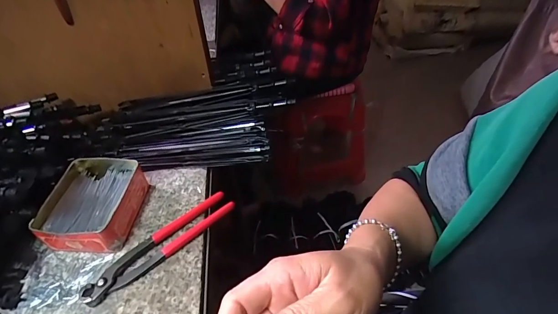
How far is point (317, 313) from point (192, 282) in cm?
23.3

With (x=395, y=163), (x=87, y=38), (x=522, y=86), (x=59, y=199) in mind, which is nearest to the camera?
(x=59, y=199)

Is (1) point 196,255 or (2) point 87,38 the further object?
(2) point 87,38

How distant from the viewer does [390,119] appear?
171.7 cm

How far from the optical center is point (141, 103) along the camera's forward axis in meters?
0.585

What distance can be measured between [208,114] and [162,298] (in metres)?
0.288

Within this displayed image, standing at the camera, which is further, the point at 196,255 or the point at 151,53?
the point at 151,53

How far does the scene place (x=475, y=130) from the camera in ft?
1.048

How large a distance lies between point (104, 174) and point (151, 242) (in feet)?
0.482

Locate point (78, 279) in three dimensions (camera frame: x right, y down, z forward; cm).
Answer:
(-23.9, 14.5, 39.3)

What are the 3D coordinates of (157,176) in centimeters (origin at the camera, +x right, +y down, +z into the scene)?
(-18.4, 3.0, 50.2)

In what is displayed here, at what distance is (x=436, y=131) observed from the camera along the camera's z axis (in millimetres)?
1894

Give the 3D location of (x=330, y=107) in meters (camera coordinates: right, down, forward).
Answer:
(0.194, -0.187, 1.238)

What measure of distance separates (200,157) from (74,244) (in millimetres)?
198

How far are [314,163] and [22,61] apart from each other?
996 mm

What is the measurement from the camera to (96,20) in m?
0.518

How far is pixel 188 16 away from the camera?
0.521 metres

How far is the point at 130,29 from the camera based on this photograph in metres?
0.532

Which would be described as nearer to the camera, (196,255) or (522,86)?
(196,255)

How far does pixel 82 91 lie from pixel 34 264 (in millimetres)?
320

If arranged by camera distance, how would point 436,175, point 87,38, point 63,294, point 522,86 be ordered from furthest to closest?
point 522,86, point 87,38, point 63,294, point 436,175

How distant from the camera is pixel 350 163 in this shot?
1406 mm

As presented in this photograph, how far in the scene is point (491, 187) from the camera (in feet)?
0.857
